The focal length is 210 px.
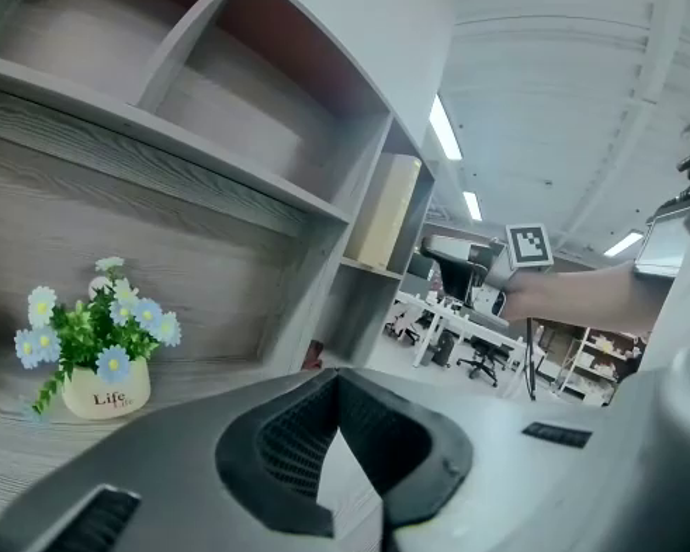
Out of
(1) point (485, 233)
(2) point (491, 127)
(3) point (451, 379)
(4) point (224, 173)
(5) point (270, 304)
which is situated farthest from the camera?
(1) point (485, 233)

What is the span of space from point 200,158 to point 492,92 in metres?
2.581

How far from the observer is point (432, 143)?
269.9 centimetres

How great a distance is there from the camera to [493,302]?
10.58 inches

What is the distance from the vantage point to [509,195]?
122.10 inches

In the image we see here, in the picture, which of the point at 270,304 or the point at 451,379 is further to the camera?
the point at 451,379

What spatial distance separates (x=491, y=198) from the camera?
137.98 inches

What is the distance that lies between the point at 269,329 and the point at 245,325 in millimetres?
52

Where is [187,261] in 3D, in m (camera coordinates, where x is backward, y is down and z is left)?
(-0.292, -0.019, 0.251)

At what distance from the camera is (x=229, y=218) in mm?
318

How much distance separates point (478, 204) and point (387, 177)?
468.7 cm

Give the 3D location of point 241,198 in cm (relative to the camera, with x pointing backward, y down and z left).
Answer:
(-31.0, -12.4, 17.0)

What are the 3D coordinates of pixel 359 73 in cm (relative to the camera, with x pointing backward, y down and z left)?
(-24.0, -30.5, -2.2)

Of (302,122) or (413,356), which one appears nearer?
(302,122)

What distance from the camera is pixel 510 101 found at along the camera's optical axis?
1.373 meters

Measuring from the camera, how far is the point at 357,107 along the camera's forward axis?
1.073 ft

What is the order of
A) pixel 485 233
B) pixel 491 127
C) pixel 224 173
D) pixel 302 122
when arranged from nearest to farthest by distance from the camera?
1. pixel 224 173
2. pixel 302 122
3. pixel 491 127
4. pixel 485 233

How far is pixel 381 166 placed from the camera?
38.9 cm

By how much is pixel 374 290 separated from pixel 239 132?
487 millimetres

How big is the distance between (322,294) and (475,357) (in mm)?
4450

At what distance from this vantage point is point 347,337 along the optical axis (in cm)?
63.2

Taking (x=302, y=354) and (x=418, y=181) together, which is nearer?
(x=302, y=354)

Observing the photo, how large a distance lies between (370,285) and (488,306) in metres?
0.358
